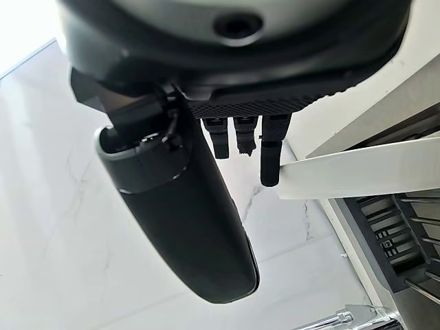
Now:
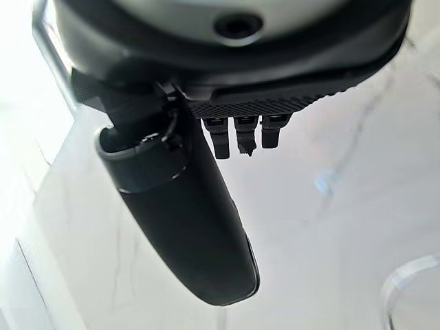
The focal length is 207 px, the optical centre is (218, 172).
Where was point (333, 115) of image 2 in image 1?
[233, 187]
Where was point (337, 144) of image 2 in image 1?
hidden
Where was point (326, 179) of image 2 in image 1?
hidden
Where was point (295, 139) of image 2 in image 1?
hidden
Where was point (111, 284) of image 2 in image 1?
out of view
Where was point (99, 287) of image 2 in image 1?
out of view
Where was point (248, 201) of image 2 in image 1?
[142, 258]
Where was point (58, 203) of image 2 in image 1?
out of view
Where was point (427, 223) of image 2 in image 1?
[292, 297]
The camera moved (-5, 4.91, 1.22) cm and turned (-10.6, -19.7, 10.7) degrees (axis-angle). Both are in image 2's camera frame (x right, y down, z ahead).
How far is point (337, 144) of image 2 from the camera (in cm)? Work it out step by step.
Same point in image 1: hidden, so can't triangulate
Estimated depth ≈ 46.4 cm
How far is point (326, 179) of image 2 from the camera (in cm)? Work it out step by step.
Same point in image 1: hidden, so can't triangulate
Estimated depth ≈ 48.6 cm
